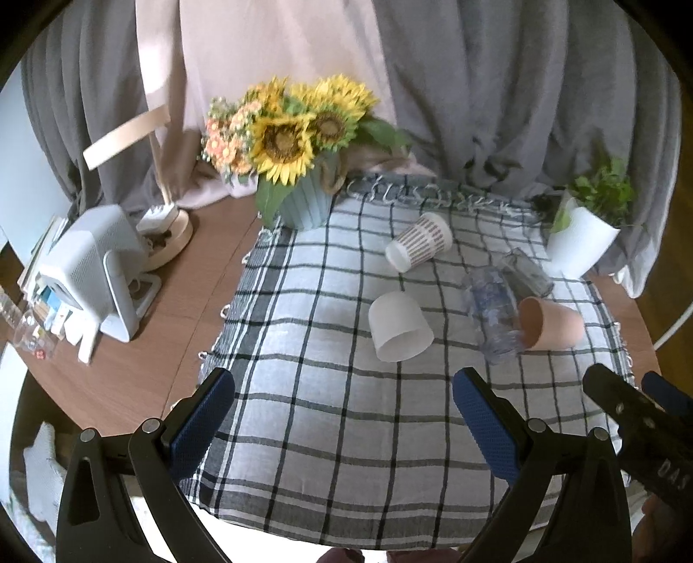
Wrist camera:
**How far into the scene is the point at [215, 418], counting from the camera, in mm? Reply in plain English.**
Looking through the camera, the point at [215, 418] is about 83 mm away.

**How far into the scene is the point at [397, 408], counting from the camera, in mm? Reply in plain English.**
Looking through the camera, the point at [397, 408] is about 278 mm away.

**How far into the scene is the point at [477, 485], counting from the camera, in mm? Reply in plain English.**
Looking through the camera, the point at [477, 485] is about 208 mm away.

**How far into the scene is the point at [468, 461], counting from the camera, in mm? Reply in plain English.**
Looking through the camera, the point at [468, 461] is about 229 mm away.

**How far into the scene is the point at [532, 304], counting from the camera, in mm? Reply in plain English.**
Looking through the camera, the point at [532, 304] is about 297 mm away.

**How far into the scene is the point at [348, 424], counting from the camera, in mm? Reply in plain English.**
Looking through the camera, the point at [348, 424] is about 268 mm away.

